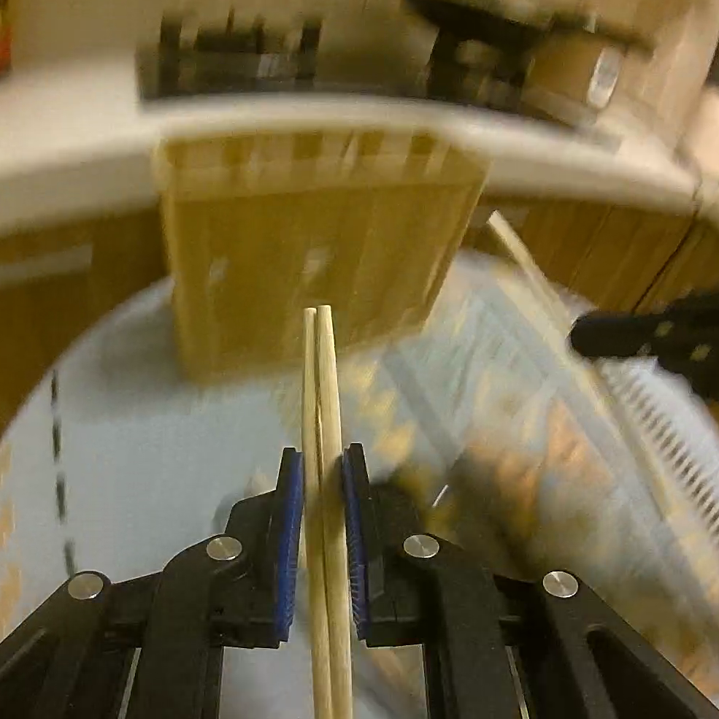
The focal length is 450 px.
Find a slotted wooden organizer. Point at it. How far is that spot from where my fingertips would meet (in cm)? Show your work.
Where the fingertips would meet: at (325, 469), depth ≈ 13.1 cm
Slotted wooden organizer: at (279, 224), depth ≈ 21.0 cm
Ahead = object depth − fingertip depth = 21.0 − 13.1 = 7.9 cm
Right of the fingertips ≈ -2.2 cm
Down from the fingertips ≈ -9.6 cm
Total distance = √(ahead² + right² + down²) = √(7.9² + (-2.2)² + (-9.6)²) = 12.6 cm
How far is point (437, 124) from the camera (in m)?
0.422
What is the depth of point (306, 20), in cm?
72.5
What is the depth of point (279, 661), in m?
0.184
